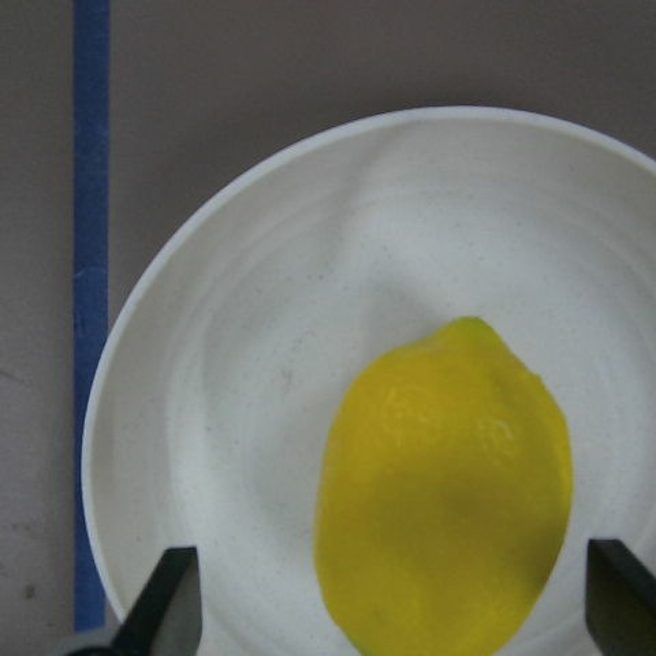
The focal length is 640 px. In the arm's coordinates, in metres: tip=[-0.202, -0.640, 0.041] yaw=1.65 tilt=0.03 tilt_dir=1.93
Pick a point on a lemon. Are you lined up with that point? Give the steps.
Lemon: pixel (446, 491)
Going straight down, the gripper lands at: (388, 556)
Error right in the image ≈ 0.011 m
Error up in the image ≈ 0.025 m
Image right, in the arm's axes = (cos(yaw), sin(yaw)) = (cos(1.65), sin(1.65)) = (-0.079, 0.997)
Image up, in the arm's axes = (-sin(yaw), cos(yaw)) = (-0.997, -0.079)
Move = error right × image right + error up × image up = 0.011 × (-0.079, 0.997) + 0.025 × (-0.997, -0.079) = (-0.026, 0.009) m
Target = tip + move = (-0.202, -0.640) + (-0.026, 0.009) = (-0.228, -0.631) m
Length of the move = √((-0.026)² + 0.009²) = 0.028 m
Lined up (within 0.02 m)? 0.028 ≥ 0.02, so no
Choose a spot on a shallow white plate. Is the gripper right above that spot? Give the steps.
Shallow white plate: pixel (243, 342)
Going straight down, the gripper lands at: (388, 556)
Error right in the image ≈ -0.038 m
Error up in the image ≈ 0.052 m
Image right, in the arm's axes = (cos(yaw), sin(yaw)) = (cos(1.65), sin(1.65)) = (-0.079, 0.997)
Image up, in the arm's axes = (-sin(yaw), cos(yaw)) = (-0.997, -0.079)
Move = error right × image right + error up × image up = -0.038 × (-0.079, 0.997) + 0.052 × (-0.997, -0.079) = (-0.049, -0.042) m
Target = tip + move = (-0.202, -0.640) + (-0.049, -0.042) = (-0.251, -0.682) m
Length of the move = √((-0.049)² + (-0.042)²) = 0.065 m
Lined up (within 0.02 m)? 0.065 ≥ 0.02, so no
